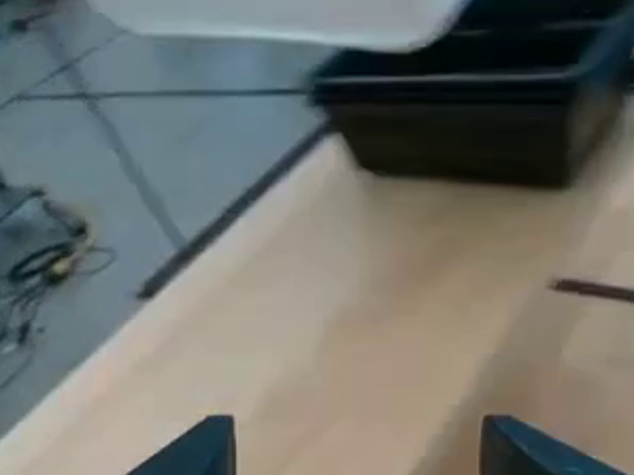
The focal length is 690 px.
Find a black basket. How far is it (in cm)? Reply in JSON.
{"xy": [490, 107], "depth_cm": 32.3}
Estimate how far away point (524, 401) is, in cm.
44.5
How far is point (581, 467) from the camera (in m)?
0.085
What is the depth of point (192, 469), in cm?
8.6
